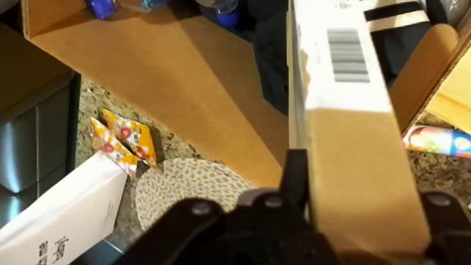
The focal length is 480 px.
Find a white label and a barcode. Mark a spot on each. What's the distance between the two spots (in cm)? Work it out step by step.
White label: pixel (345, 83), depth ≈ 16.2 cm
Barcode: pixel (345, 42), depth ≈ 17.6 cm
Gap in the image plane ≈ 1.7 cm
Depth gap = 17.6 - 16.2 = 1.4 cm
Distance = sqrt(gap in the image plane^2 + depth gap^2) = sqrt(1.7^2 + 1.4^2) = 2.2 cm
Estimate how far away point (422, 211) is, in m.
0.129
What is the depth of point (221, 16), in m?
0.578
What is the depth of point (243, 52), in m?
0.612
